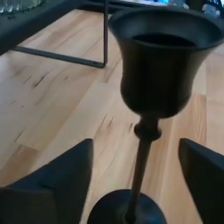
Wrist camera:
Query: How far above or below the gripper's pointing line does the black holder at (158, 74) sit in the in-hand camera in inches?
Result: Up 1.8 inches.
